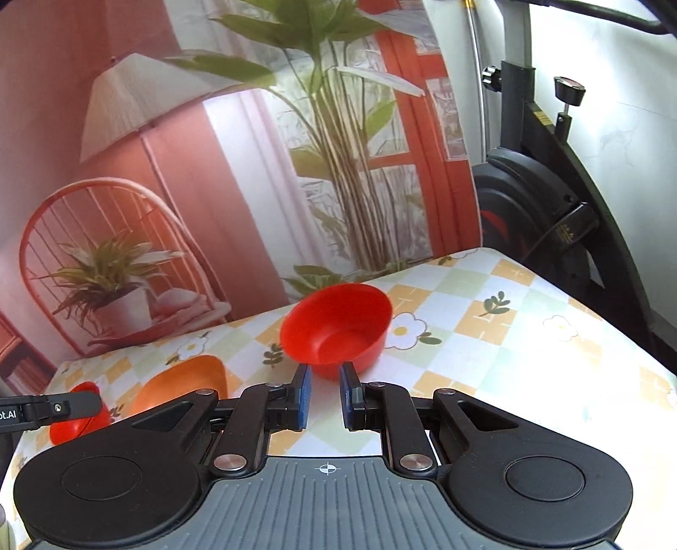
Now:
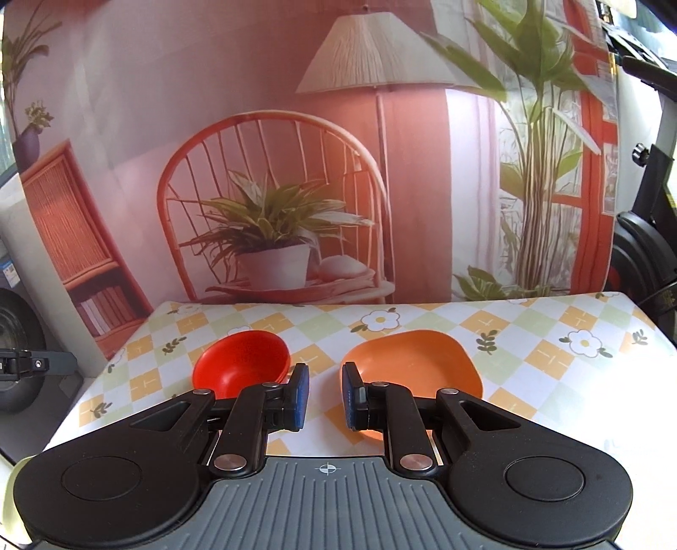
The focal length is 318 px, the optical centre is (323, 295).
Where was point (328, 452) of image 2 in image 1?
hidden
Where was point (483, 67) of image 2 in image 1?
[240, 60]
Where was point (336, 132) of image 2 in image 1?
[120, 184]
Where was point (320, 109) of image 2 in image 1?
[102, 169]
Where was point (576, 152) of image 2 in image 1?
[385, 103]
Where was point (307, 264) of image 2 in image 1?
[148, 304]
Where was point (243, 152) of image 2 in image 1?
[62, 226]
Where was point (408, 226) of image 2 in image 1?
[216, 246]
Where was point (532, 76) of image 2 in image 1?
[303, 43]
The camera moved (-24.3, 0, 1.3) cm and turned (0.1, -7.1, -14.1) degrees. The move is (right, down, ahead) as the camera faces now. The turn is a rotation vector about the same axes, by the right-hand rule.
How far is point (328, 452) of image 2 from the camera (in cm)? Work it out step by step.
In image 1: hidden, so can't triangulate
Depth by eye ≈ 29.5 cm
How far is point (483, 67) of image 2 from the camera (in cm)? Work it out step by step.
In image 1: (240, 60)
Lens distortion: too large to triangulate
Depth by eye ≈ 35.5 cm
